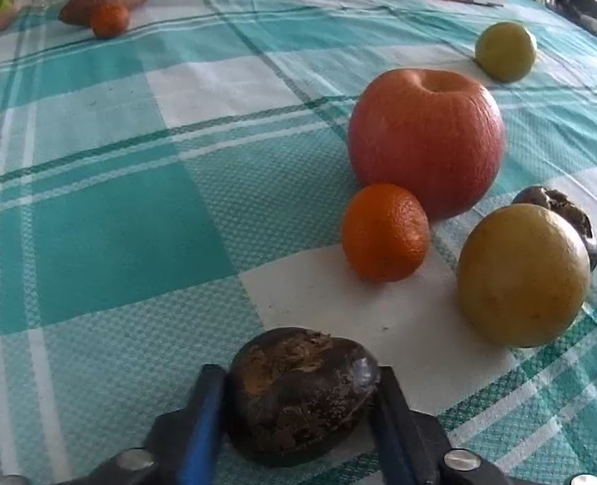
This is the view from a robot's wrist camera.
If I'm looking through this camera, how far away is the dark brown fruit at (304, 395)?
0.099m
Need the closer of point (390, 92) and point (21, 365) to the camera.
point (21, 365)
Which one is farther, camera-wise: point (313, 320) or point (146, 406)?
point (313, 320)
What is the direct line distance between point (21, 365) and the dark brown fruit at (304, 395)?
0.095m
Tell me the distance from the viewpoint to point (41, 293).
0.137m
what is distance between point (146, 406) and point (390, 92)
0.137m
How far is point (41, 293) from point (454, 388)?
0.147m
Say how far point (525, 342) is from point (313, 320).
0.072m
